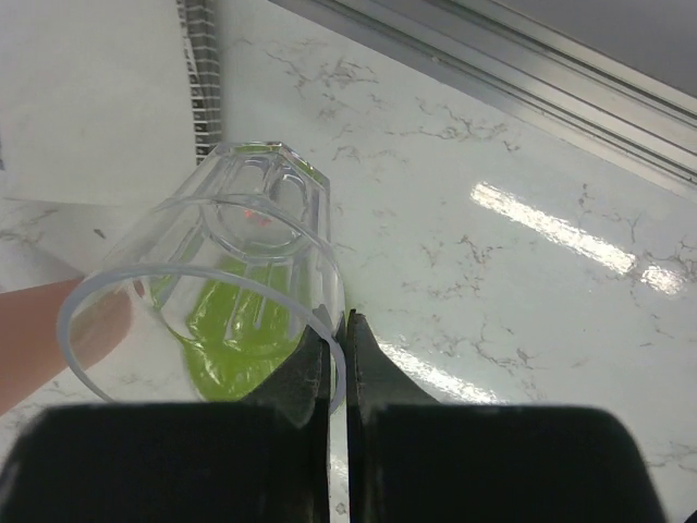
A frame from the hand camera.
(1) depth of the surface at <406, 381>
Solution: Depth: 0.09 metres.
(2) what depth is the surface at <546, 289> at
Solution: Close to 0.30 metres.
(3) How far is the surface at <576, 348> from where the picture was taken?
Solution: It's roughly 0.31 metres from the lens.
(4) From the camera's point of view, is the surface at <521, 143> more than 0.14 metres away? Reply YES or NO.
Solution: YES
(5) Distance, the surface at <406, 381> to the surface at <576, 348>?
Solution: It comes to 0.27 metres.
